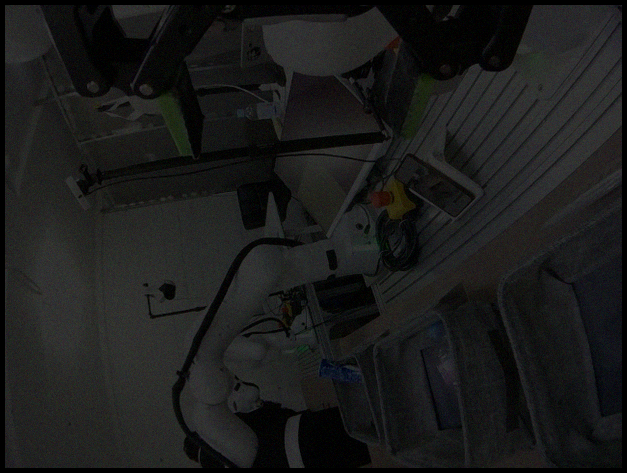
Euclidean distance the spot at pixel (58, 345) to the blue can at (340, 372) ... 2.432 m.
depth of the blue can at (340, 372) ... 0.827 m.
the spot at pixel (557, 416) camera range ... 0.263 m.
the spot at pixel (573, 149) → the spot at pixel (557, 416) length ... 0.341 m.
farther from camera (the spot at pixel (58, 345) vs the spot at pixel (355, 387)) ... The spot at pixel (58, 345).
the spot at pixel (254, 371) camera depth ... 3.237 m.
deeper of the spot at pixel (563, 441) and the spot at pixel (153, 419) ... The spot at pixel (153, 419).
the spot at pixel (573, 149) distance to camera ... 0.374 m.
